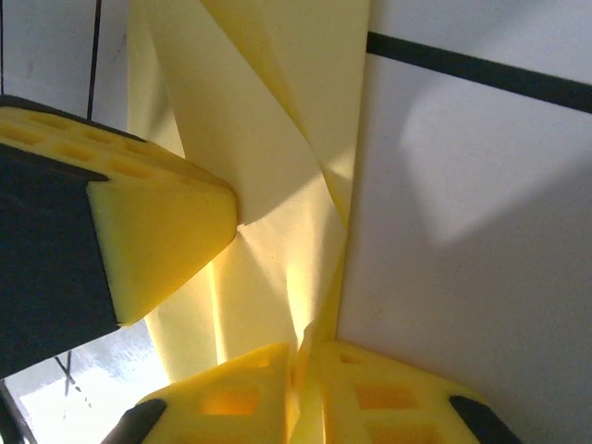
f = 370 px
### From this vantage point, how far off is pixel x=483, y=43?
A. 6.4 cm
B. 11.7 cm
A

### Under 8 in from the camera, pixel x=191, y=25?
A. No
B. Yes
B

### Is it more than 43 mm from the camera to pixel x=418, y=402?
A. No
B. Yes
B

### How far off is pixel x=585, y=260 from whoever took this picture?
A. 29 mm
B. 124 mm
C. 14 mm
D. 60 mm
D

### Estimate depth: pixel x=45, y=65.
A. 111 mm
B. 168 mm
B

